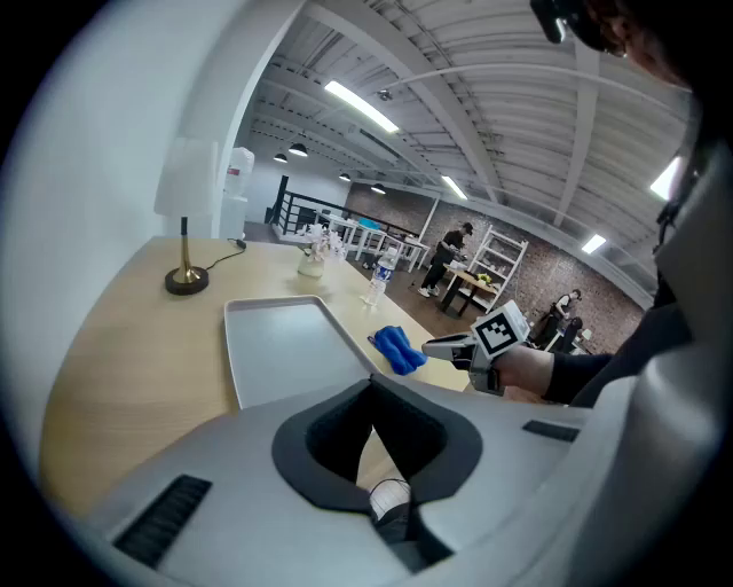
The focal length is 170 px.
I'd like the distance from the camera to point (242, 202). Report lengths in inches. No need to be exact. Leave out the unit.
52
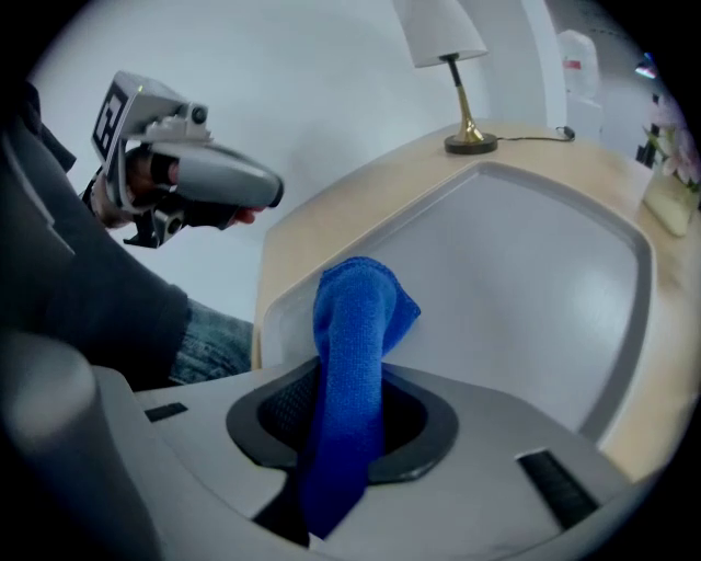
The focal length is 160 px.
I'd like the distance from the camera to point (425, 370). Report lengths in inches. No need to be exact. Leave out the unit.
4
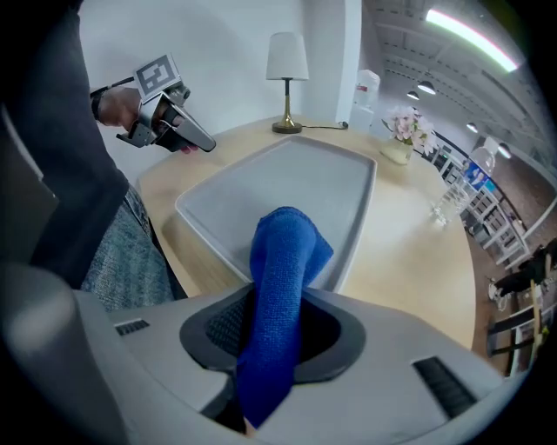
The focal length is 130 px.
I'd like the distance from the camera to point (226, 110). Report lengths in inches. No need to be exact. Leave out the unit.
19
